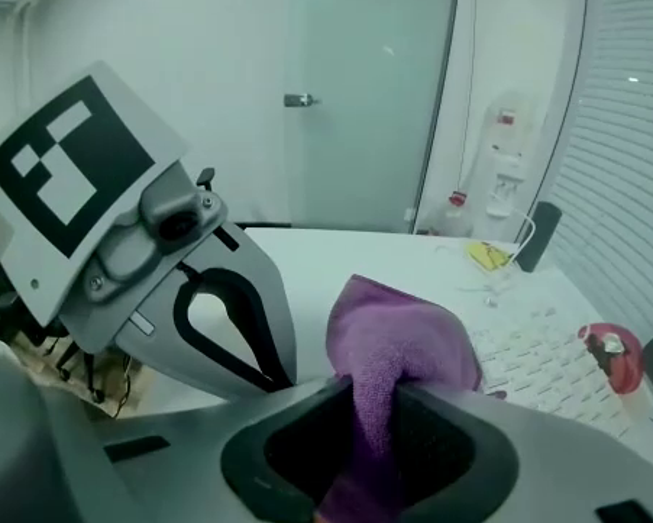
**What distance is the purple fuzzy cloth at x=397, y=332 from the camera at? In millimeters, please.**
around 105mm

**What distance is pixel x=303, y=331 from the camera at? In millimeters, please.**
around 221mm

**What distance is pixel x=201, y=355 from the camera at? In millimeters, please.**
around 109mm

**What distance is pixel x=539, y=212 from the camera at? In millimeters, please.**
around 235mm

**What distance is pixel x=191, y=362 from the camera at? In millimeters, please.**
around 105mm

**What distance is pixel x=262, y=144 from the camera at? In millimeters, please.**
around 1330mm

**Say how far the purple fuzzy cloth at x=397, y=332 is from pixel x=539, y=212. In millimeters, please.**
around 336mm

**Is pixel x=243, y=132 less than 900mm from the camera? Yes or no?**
no

